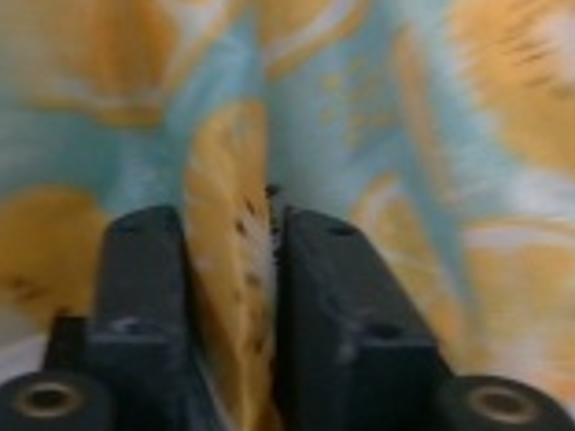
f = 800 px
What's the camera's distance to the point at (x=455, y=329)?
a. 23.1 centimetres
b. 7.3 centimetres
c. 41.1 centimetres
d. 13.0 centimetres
d
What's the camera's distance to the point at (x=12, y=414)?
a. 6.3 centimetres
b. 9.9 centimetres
a
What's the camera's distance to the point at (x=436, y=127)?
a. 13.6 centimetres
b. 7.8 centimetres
a
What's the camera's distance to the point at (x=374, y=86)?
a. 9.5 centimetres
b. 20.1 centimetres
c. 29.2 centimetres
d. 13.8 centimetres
d
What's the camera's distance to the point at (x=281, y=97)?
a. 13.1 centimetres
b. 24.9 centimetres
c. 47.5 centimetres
a
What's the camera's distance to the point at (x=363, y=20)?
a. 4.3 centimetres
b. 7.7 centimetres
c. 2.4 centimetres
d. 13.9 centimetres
d
